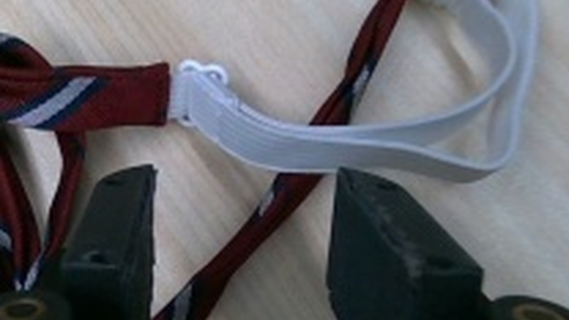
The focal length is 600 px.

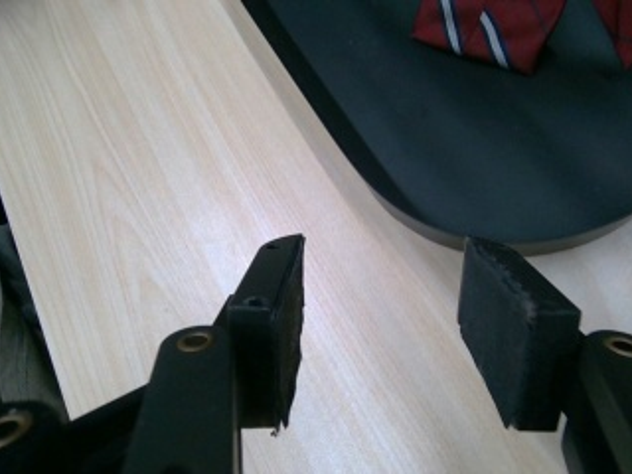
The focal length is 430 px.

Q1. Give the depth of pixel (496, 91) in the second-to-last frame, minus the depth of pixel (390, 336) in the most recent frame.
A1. -5.8 cm.

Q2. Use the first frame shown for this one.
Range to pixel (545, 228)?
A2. About 13.3 cm.

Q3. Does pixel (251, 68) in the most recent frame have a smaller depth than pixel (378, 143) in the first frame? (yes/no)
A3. No.

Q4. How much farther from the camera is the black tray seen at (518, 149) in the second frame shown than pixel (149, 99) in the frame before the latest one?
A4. 6.5 cm.

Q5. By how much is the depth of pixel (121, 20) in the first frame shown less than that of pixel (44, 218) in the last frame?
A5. 13.9 cm.

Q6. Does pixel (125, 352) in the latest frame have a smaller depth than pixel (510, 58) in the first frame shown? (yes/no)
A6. No.

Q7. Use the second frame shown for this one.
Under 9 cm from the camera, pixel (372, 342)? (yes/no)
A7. No.

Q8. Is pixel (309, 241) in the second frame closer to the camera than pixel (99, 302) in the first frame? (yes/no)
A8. No.

